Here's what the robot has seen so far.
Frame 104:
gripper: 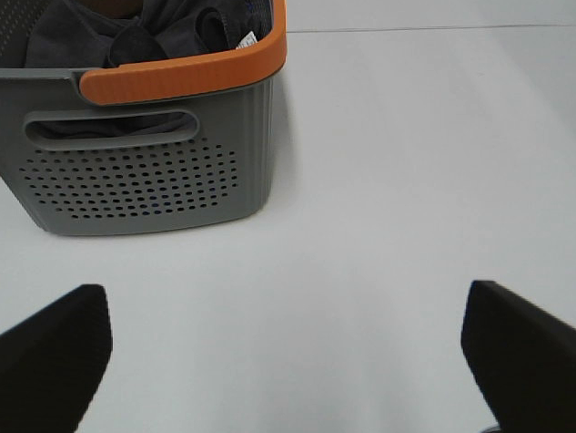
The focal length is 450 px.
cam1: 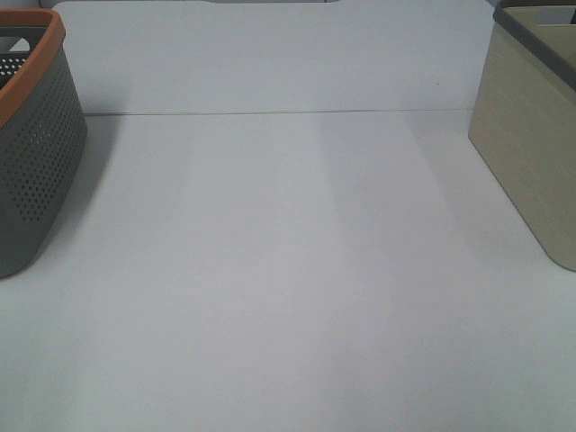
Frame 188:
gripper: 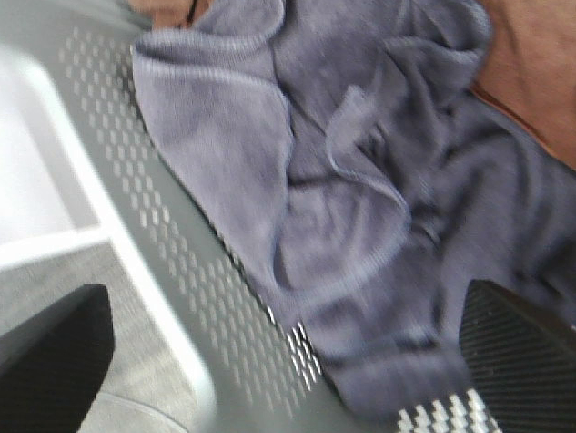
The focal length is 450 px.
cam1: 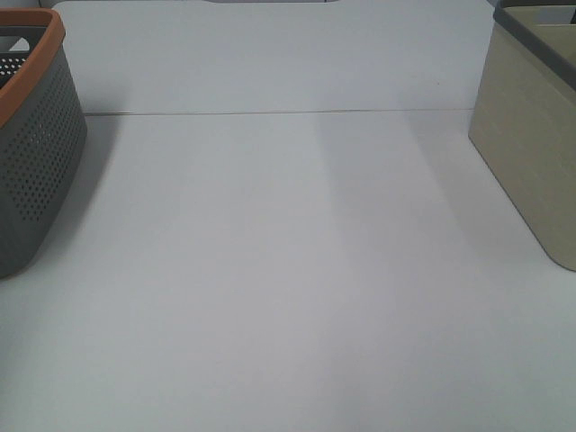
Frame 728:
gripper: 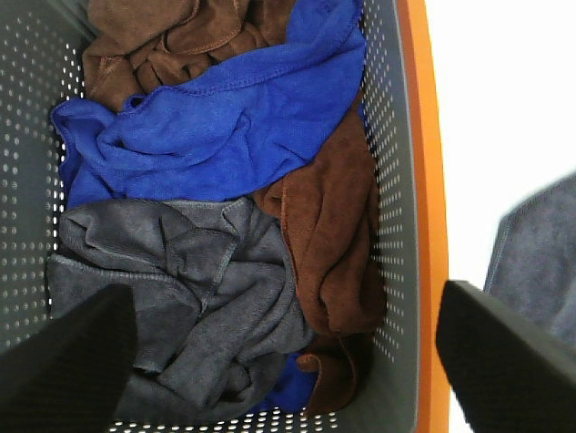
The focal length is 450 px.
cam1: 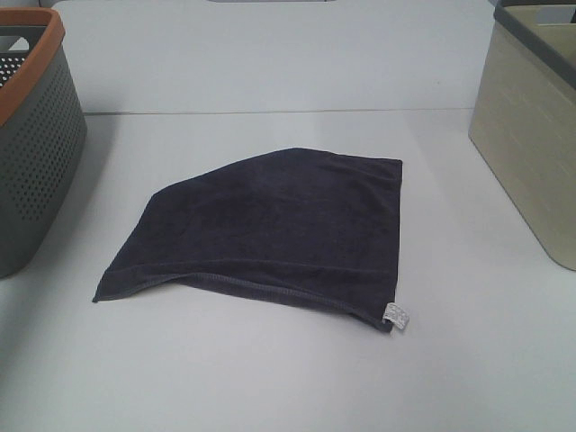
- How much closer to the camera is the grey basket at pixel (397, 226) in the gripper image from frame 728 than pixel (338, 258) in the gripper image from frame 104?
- 14.7 centimeters
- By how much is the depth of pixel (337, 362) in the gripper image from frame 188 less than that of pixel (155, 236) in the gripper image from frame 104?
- 16.2 centimeters
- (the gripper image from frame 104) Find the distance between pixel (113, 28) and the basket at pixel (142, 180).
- about 24.4 centimeters
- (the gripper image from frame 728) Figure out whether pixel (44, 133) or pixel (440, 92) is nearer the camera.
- pixel (44, 133)
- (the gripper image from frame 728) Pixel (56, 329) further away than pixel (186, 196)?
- no
